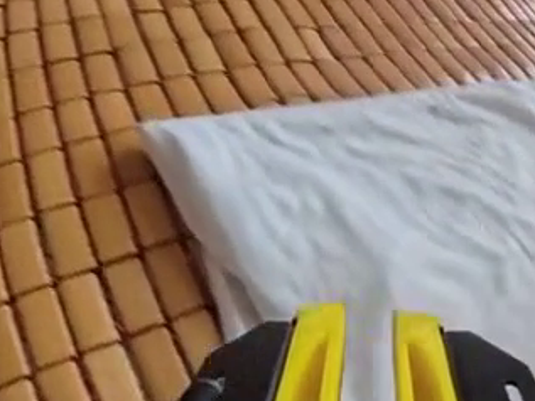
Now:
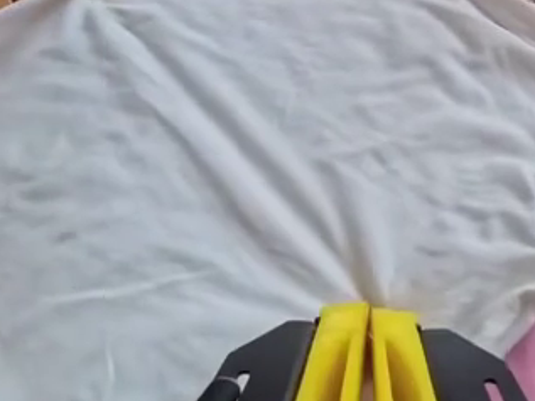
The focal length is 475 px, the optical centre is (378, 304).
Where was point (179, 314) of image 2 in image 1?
[511, 295]
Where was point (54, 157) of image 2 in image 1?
[423, 169]
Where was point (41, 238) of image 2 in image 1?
[426, 222]
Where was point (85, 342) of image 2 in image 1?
[463, 296]
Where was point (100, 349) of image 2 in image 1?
[471, 303]
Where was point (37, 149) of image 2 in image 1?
[409, 157]
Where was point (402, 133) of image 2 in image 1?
out of view
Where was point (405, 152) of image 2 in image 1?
out of view
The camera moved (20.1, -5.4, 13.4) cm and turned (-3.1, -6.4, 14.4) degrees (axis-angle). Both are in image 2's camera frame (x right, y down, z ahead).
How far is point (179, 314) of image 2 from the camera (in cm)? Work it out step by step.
In image 1: (511, 295)
Lens distortion: too large to triangulate
Depth: about 18.0 cm
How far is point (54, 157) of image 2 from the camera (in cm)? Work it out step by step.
In image 1: (423, 169)
Lens distortion: too large to triangulate
Depth: about 19.6 cm
